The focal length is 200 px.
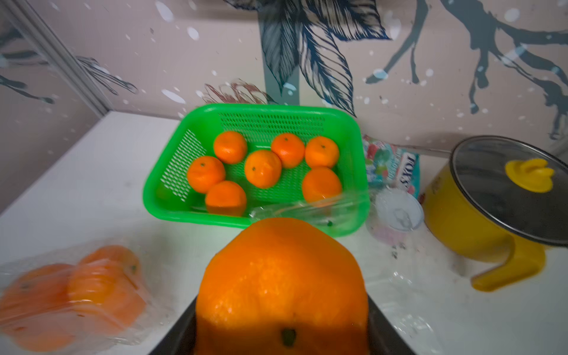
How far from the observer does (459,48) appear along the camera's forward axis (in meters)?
0.350

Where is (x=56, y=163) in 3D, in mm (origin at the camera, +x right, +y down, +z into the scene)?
(-585, -27, 512)

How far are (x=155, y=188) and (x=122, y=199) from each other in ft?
0.568

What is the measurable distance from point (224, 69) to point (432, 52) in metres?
0.435

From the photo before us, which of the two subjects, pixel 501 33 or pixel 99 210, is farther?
pixel 99 210

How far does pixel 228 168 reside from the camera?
46.9 cm

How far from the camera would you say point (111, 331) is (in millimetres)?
261

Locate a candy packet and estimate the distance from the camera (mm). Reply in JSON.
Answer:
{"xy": [396, 166], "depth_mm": 419}

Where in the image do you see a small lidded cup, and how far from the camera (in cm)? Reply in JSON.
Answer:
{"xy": [398, 212], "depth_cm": 33.2}

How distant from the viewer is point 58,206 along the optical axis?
441mm

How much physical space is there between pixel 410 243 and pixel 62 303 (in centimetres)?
49.4

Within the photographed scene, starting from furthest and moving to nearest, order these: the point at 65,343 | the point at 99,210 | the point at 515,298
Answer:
1. the point at 99,210
2. the point at 515,298
3. the point at 65,343

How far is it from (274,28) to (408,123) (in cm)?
36.2

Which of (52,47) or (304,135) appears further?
(52,47)

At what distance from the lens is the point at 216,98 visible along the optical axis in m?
0.549

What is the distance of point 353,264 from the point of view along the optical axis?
0.077m

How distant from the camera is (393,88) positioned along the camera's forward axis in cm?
42.5

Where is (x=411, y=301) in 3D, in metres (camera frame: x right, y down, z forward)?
(0.203, 0.186, 0.314)

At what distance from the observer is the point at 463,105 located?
41.7 centimetres
